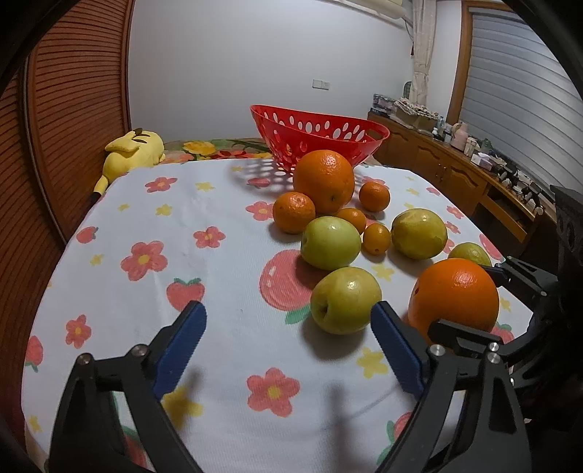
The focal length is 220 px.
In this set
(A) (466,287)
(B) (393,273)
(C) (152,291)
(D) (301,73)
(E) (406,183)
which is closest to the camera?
(A) (466,287)

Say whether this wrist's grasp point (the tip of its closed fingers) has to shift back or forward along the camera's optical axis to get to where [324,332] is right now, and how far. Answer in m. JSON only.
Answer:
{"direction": "forward", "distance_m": 0.029}

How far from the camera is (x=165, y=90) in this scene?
1448 millimetres

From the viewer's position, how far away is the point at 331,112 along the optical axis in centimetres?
198.3

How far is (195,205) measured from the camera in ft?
0.878

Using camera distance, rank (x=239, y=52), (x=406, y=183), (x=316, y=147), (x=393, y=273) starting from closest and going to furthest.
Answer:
(x=393, y=273), (x=316, y=147), (x=406, y=183), (x=239, y=52)

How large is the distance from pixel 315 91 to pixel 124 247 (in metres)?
2.217

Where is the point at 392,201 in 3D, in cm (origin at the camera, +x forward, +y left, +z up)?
(34.6, -17.3, 6.9)

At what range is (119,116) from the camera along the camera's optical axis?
74.4 centimetres

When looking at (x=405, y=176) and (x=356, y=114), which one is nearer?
(x=405, y=176)

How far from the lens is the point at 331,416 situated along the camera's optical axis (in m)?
0.111

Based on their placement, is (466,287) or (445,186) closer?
(466,287)

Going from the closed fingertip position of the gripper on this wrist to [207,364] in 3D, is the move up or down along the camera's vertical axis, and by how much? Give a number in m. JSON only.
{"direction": "down", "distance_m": 0.049}

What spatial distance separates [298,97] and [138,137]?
5.171 ft

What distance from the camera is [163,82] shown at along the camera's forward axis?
1386 mm

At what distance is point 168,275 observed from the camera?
180 millimetres

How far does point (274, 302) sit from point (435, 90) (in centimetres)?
243.1

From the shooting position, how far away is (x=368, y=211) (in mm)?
308

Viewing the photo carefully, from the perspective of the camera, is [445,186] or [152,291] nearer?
[152,291]

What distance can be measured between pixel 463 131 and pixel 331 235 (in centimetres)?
188.9

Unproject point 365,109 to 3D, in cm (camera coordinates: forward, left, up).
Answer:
(199.8, -81.4, 142.2)

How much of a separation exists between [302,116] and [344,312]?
0.435m

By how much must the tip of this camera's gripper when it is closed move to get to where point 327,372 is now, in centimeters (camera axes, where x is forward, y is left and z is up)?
(0.5, -2.7, -5.6)

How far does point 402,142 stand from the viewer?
163.5 cm

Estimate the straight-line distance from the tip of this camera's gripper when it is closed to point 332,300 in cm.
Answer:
2.8

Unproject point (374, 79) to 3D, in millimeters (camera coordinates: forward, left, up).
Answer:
(1762, -890, 1695)

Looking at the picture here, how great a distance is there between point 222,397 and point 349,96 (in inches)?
96.95
